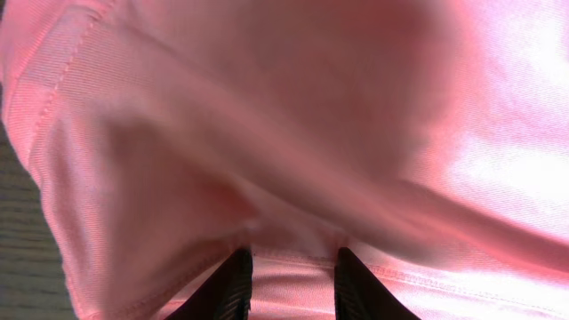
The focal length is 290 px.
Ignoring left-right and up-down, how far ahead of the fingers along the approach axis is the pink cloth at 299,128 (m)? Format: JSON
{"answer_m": 0.013}

